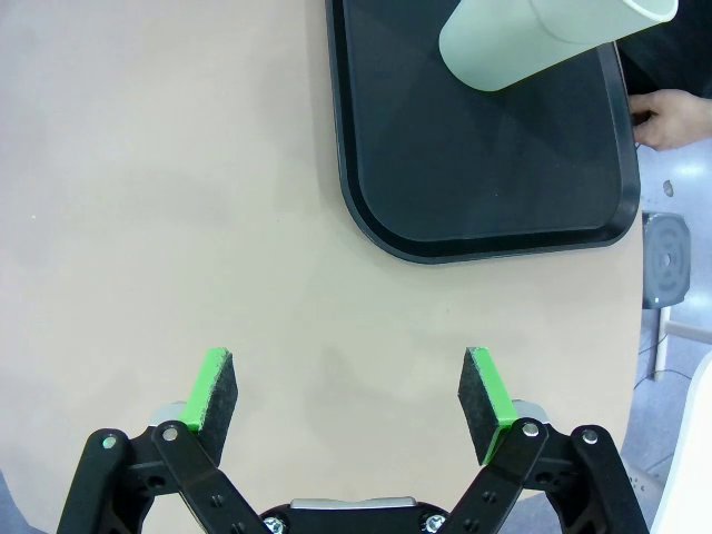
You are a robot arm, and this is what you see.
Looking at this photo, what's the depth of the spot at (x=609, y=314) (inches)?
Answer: 12.3
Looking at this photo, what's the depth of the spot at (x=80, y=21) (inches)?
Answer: 8.4
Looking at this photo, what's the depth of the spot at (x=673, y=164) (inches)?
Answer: 52.4
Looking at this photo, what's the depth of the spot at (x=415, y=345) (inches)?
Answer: 11.1
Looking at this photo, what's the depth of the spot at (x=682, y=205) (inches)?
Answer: 53.4
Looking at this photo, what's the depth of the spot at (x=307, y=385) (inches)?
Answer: 10.7
